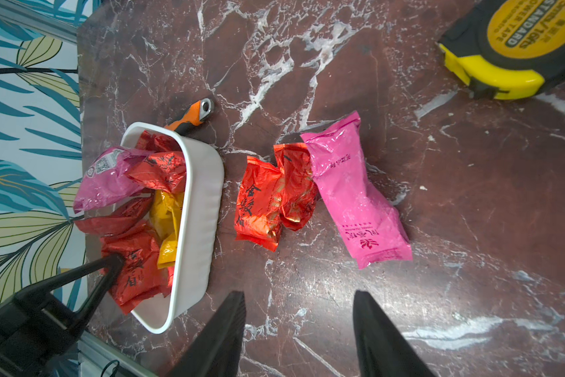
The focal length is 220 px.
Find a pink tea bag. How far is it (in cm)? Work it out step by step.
Location: (365, 217)
Opposite edges: (328, 128), (382, 260)
Span in the image = sqrt((382 - 328)^2 + (260 - 128)^2) = 143 px
Physical span ≈ 11.8 cm
Depth = focal length * physical span / span in the image = 220 * 11.8 / 143 = 18.2 cm
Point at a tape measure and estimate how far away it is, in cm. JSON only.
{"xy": [538, 26], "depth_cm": 13.3}
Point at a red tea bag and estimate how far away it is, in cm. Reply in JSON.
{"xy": [257, 217], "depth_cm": 24.6}
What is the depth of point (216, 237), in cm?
32.3
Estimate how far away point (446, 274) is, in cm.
18.7
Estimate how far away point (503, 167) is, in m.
0.168
